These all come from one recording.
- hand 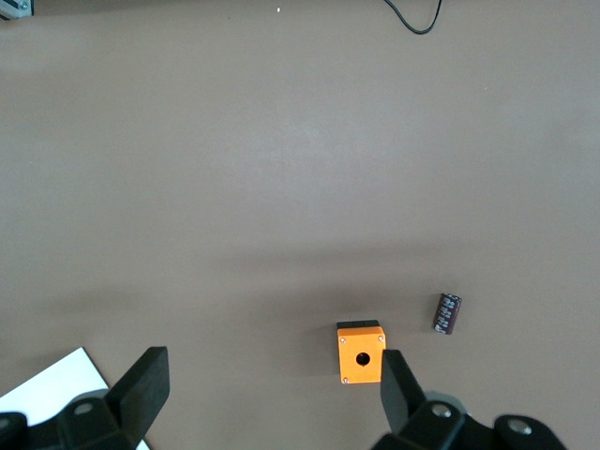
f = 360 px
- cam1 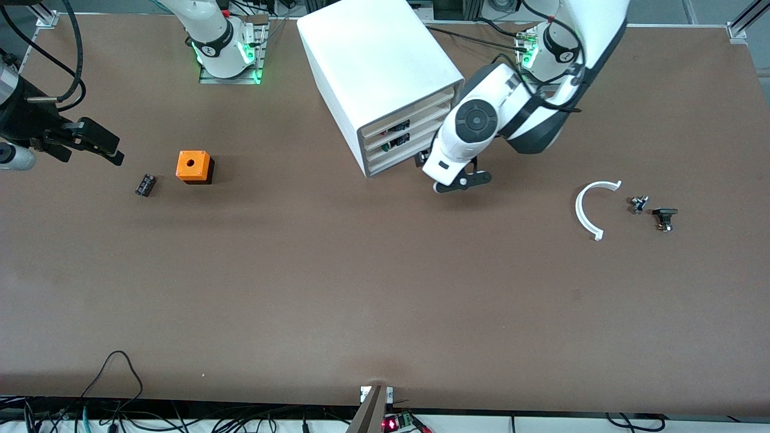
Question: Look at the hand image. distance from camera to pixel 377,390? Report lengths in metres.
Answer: 0.629 m

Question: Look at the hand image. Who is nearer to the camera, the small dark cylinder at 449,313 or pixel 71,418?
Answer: pixel 71,418

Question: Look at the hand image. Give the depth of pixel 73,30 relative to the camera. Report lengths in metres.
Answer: 0.590 m

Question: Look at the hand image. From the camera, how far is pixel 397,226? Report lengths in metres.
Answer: 0.598 m

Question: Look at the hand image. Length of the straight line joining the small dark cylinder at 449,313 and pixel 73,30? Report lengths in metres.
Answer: 0.768 m

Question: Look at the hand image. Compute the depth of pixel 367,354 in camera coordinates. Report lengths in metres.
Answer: 0.567 m

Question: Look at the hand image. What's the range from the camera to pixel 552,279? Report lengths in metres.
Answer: 0.595 m

